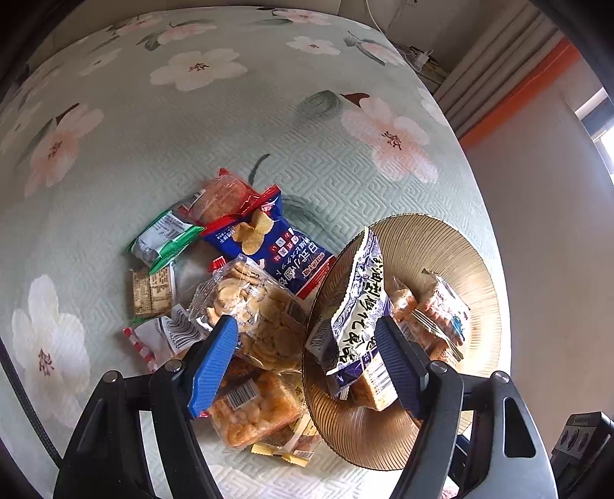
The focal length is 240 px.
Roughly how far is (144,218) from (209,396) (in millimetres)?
234

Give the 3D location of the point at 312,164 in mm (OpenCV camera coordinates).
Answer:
(12, -125, 304)

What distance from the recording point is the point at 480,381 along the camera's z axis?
61mm

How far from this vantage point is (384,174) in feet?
1.09

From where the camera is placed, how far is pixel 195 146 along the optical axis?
0.27 metres

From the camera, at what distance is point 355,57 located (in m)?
0.46

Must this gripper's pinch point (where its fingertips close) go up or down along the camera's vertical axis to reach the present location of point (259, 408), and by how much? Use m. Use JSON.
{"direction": "down", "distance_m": 0.091}

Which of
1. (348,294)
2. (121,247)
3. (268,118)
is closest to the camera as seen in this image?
(348,294)

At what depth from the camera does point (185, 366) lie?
0.245ft

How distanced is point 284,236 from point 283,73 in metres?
0.36

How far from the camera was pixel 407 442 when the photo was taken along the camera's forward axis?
0.18 metres

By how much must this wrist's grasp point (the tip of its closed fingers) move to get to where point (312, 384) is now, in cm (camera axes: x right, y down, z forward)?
(0.7, 6.3, 3.3)

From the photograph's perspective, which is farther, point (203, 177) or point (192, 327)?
point (203, 177)

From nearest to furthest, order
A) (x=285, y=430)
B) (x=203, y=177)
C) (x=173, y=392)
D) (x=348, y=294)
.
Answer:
1. (x=173, y=392)
2. (x=348, y=294)
3. (x=285, y=430)
4. (x=203, y=177)

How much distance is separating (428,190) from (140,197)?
16.78 inches

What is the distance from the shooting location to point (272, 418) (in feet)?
0.52

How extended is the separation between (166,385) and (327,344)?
0.11 m

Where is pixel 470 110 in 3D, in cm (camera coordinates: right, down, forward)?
(78.3, -69.0, 74.8)

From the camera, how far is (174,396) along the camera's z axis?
0.06 m

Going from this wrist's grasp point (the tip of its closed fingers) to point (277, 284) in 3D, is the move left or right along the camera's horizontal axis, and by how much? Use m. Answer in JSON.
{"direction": "left", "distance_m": 0.023}

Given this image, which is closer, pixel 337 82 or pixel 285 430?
pixel 285 430

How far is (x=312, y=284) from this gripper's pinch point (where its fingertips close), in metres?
0.12

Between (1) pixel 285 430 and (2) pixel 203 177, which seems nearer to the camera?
(1) pixel 285 430

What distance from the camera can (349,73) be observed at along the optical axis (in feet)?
1.36

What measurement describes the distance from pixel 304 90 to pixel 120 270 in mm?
408

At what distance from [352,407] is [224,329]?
0.18 metres

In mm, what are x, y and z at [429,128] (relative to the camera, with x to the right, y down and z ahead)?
(280, -287, 420)
